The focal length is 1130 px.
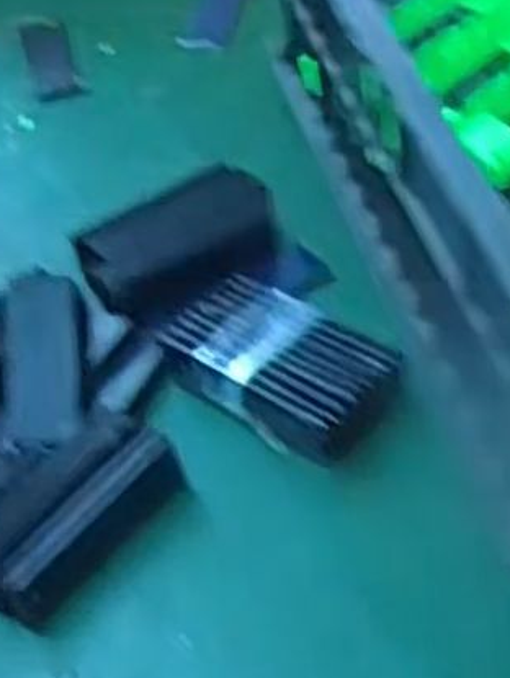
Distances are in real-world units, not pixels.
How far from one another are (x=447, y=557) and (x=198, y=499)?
0.370ft

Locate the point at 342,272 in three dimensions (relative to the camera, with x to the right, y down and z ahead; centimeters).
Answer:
(4.5, -3.4, 58.7)

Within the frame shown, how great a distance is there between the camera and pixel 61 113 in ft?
2.369

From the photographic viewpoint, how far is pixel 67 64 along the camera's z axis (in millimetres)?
772

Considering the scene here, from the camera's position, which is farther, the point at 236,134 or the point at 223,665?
the point at 236,134

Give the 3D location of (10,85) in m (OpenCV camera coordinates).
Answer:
(-0.157, -0.162, 0.758)

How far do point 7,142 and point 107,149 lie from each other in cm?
6.8

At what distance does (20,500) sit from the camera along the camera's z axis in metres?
0.474

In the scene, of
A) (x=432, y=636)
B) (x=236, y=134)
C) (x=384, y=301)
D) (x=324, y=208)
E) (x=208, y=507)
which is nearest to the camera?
(x=432, y=636)

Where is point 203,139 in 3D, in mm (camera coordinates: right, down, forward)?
(-30, -117, 683)

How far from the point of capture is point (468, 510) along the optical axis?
467 millimetres

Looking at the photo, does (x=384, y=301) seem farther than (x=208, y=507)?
Yes

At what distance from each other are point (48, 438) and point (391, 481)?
0.152 meters

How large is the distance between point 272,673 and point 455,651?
0.071 m

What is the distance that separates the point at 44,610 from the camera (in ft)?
1.495

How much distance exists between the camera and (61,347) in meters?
0.532

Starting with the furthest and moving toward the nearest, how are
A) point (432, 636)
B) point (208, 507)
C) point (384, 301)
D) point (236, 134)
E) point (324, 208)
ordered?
point (236, 134) → point (324, 208) → point (384, 301) → point (208, 507) → point (432, 636)

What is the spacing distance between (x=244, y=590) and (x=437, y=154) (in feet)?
0.626

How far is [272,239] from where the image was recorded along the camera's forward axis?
1.965 feet

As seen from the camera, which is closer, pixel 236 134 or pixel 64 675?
pixel 64 675

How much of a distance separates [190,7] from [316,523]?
1.526ft

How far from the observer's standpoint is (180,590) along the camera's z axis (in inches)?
18.10

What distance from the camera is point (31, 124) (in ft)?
2.364
